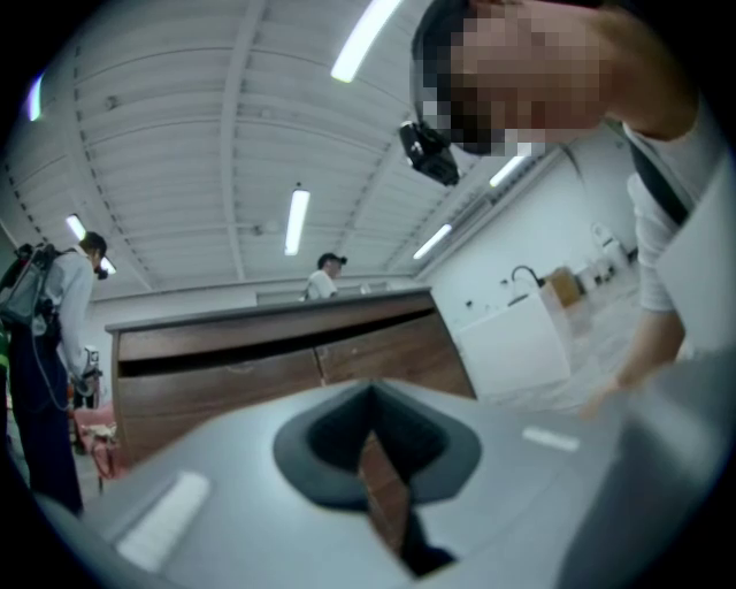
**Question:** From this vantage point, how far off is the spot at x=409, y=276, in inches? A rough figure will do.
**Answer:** ~216 inches.

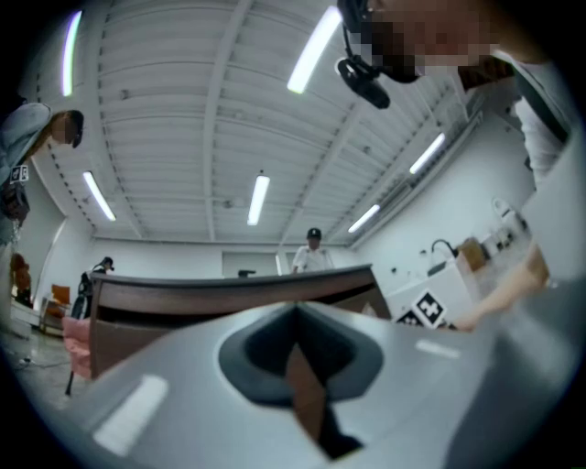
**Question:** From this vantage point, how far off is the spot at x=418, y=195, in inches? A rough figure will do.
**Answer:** ~123 inches.

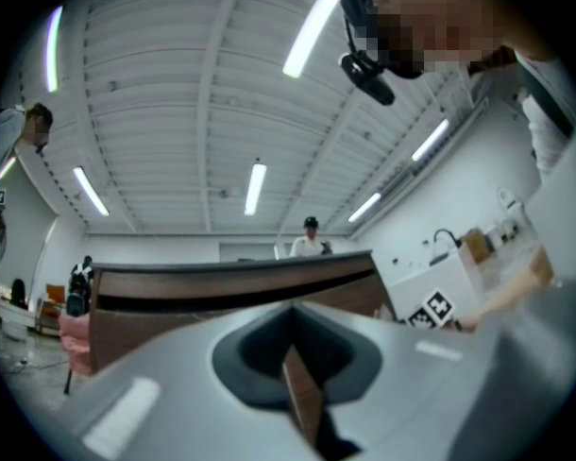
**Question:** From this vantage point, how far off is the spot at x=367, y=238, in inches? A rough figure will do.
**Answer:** ~188 inches.

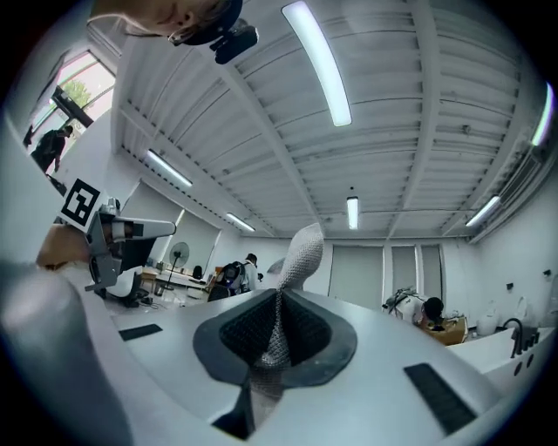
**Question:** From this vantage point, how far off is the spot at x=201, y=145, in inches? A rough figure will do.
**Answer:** ~75 inches.

